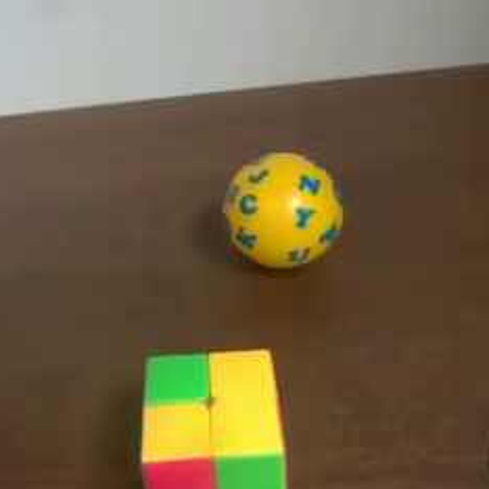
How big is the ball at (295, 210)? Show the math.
Physical size ~ 6.3 cm
Edge pixels: (224, 210), (341, 210)
Apparent size = 341 - 224 = 117 px
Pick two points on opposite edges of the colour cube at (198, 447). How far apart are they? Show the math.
Physical size ~ 4.8 cm
Edge pixels: (142, 451), (282, 442)
Apparent size = sqrt((282 - 142)**2 + (451 - 442)**2) = 140 px
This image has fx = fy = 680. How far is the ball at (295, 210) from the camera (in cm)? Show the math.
Distance from the camera = focal length * physical size / apparent size = 680 * 6.3 / 117 = 36.6 cm
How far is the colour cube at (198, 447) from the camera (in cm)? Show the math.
Distance from the camera = focal length * physical size / apparent size = 680 * 4.8 / 140 = 23.3 cm
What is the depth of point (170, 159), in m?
0.524
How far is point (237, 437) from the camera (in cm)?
23.3
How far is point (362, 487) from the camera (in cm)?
26.8
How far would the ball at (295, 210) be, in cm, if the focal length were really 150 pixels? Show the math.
Distance from the camera = focal length * physical size / apparent size = 150 * 6.3 / 117 = 8.1 cm
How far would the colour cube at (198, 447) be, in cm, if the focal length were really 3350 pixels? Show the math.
Distance from the camera = focal length * physical size / apparent size = 3350 * 4.8 / 140 = 114.9 cm
